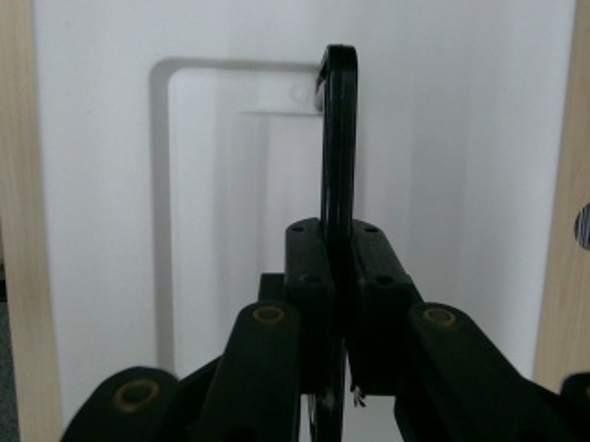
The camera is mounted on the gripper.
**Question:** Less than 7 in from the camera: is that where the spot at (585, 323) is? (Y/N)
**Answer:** N

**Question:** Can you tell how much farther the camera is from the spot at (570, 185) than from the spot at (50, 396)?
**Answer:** Roughly 2.9 in

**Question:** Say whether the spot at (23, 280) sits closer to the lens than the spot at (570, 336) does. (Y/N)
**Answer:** Y

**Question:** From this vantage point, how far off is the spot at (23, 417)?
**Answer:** Roughly 12.1 in

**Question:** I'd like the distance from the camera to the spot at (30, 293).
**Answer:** Roughly 11.7 in

